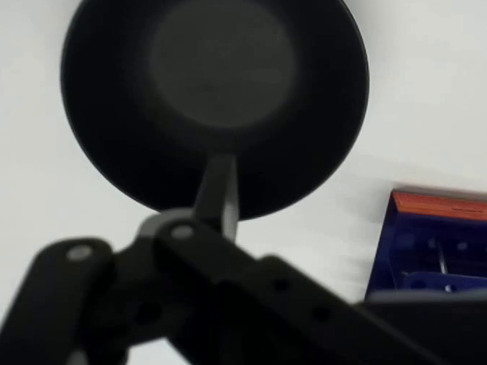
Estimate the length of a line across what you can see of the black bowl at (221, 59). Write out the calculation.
Physical size ~ 17.9 cm
Opposite edges: (62, 57), (368, 92)
Size in pixels = sqrt((368 - 62)**2 + (92 - 57)**2) = 308 px
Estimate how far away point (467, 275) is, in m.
0.389
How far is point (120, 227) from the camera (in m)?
0.416
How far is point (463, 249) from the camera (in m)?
0.410
